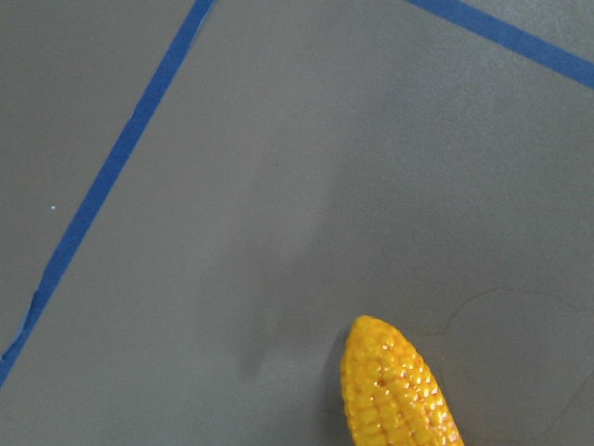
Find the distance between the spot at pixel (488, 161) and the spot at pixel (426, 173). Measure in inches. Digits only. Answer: 1
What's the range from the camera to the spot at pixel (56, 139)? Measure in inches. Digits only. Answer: 9
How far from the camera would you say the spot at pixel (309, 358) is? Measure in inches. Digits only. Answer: 8
